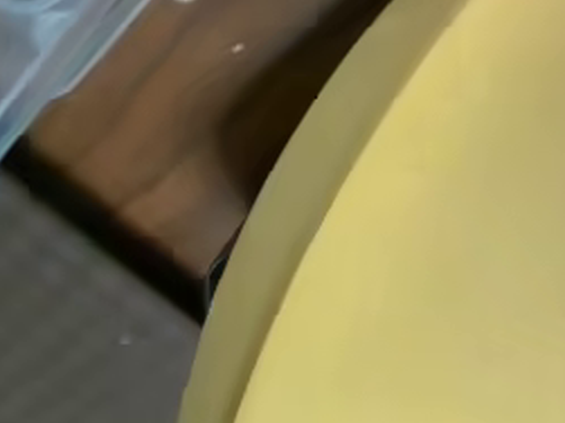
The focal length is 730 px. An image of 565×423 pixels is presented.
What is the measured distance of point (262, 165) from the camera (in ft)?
0.824

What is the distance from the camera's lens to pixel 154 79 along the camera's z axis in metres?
0.238

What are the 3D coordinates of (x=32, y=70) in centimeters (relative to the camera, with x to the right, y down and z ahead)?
(-8.4, -4.7, 24.1)

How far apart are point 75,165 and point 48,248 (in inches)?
1.81

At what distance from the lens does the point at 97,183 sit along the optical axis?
0.268 meters

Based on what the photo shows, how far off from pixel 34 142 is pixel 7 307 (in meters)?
0.095

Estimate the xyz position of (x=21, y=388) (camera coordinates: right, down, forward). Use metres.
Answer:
(-0.133, 0.090, 0.353)

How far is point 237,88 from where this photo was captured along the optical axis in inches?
9.25

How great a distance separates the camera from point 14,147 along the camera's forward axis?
26.3 centimetres

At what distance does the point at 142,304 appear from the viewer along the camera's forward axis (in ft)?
0.983

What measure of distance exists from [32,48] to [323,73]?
94 millimetres

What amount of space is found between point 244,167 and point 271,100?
28 mm

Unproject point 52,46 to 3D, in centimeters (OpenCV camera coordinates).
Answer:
(-7.5, -5.4, 23.4)

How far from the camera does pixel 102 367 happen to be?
0.330m

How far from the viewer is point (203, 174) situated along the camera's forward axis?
0.257m

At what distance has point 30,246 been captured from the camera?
0.291 metres
